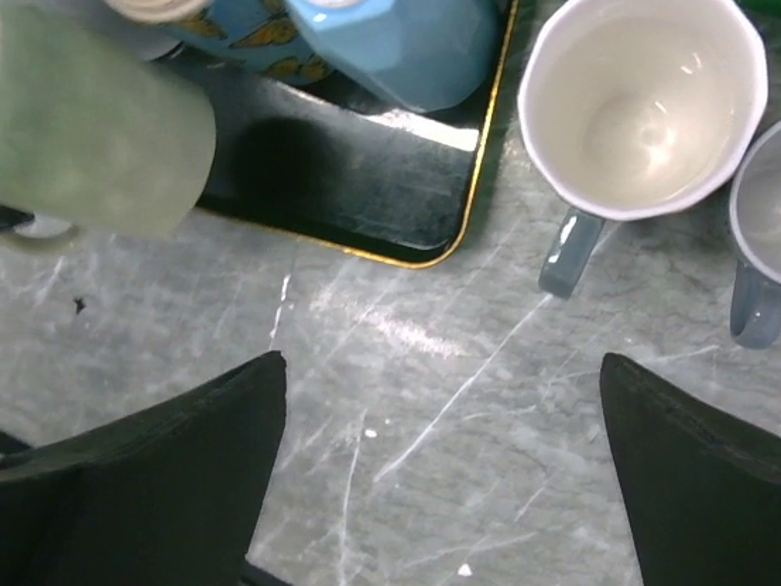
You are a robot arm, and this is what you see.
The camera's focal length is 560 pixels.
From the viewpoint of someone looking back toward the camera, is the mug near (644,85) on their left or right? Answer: left
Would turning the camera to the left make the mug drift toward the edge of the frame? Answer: yes
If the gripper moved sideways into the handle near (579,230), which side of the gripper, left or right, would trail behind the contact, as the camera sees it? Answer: left
